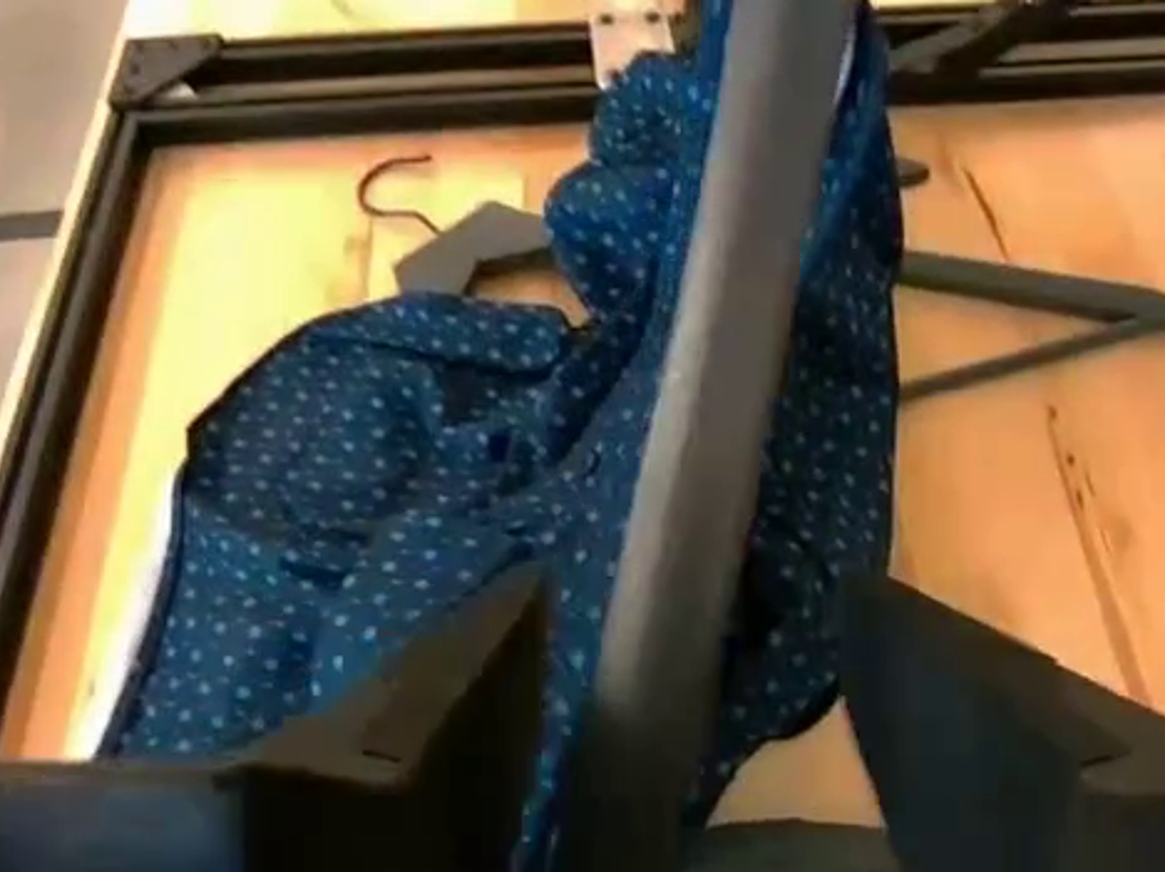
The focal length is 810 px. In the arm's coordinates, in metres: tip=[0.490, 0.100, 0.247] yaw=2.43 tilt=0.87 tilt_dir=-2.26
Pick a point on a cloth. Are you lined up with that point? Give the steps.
Cloth: pixel (416, 448)
Spot straight below the gripper: (680, 594)
Error right in the image ~ -0.107 m
Error up in the image ~ 0.150 m
Image right, in the arm's axes = (cos(yaw), sin(yaw)) = (cos(2.43), sin(2.43)) = (-0.757, 0.653)
Image up, in the arm's axes = (-sin(yaw), cos(yaw)) = (-0.653, -0.757)
Move = error right * image right + error up * image up = -0.107 * (-0.757, 0.653) + 0.150 * (-0.653, -0.757) = (-0.017, -0.183) m
Goal = tip + move = (0.490, 0.100) + (-0.017, -0.183) = (0.473, -0.083) m
Distance to move = sqrt((-0.017)**2 + (-0.183)**2) = 0.184 m
Lined up (within 0.02 m)? 0.184 >= 0.02, so no
